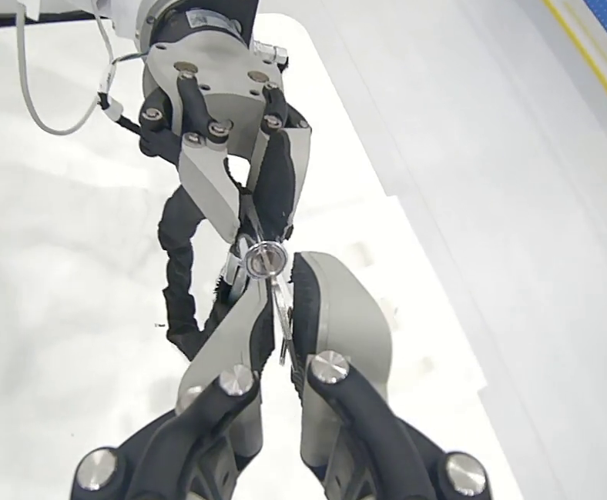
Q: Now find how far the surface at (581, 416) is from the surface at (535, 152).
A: ~122.2 cm.
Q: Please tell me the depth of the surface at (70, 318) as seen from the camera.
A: ~40.6 cm.
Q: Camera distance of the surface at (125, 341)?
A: ~41.6 cm.
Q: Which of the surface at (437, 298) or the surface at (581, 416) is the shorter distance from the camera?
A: The surface at (437, 298).
